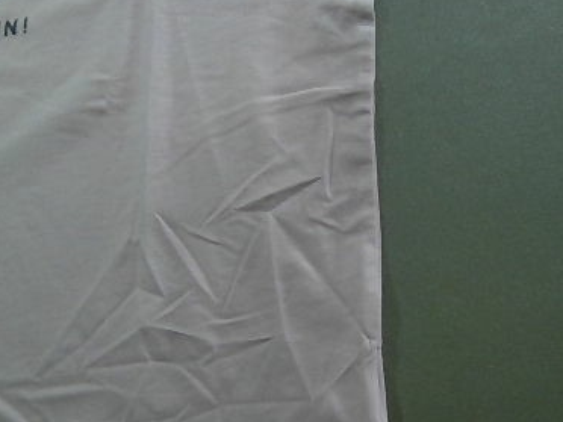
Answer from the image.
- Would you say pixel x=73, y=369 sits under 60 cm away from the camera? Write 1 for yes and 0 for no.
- 1
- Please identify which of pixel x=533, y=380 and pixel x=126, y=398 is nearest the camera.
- pixel x=533, y=380
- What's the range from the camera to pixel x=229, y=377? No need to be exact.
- about 31 cm
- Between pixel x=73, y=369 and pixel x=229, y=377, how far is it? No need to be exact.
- about 7 cm
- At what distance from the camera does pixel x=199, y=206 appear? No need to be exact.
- about 33 cm
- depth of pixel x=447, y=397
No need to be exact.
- about 28 cm
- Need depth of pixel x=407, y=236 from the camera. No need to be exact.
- about 30 cm
